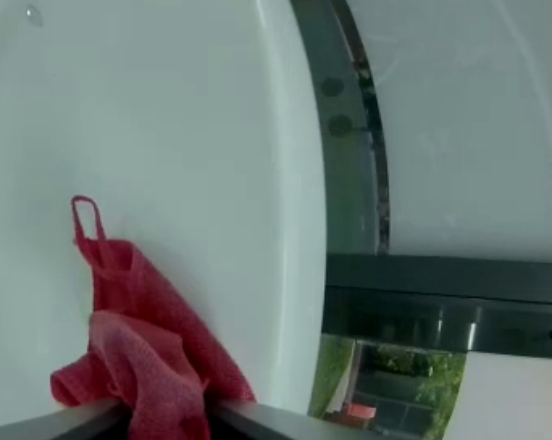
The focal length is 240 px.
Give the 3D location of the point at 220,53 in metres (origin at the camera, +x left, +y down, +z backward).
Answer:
(0.021, -0.084, -0.115)

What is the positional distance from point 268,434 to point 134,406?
0.049m

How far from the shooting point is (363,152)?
603 millimetres

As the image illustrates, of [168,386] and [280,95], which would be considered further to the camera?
[280,95]

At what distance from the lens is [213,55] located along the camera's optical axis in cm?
11.5

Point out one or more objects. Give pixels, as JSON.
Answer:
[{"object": "bunched red cloth", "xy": [136, 308]}]

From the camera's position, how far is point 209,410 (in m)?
0.071

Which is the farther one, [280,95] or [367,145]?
[367,145]

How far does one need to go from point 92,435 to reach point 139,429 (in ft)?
0.059

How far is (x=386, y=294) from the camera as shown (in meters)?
0.509

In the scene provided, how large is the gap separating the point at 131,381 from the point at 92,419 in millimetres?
21

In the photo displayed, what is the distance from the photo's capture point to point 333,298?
559 millimetres

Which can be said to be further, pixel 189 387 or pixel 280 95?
pixel 280 95

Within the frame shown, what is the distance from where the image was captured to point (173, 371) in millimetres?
74

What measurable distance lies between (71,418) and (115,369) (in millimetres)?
25

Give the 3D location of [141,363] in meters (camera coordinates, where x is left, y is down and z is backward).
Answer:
(0.046, 0.052, -0.068)

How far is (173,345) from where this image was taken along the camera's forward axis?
0.265ft

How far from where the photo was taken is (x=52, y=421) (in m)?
0.037
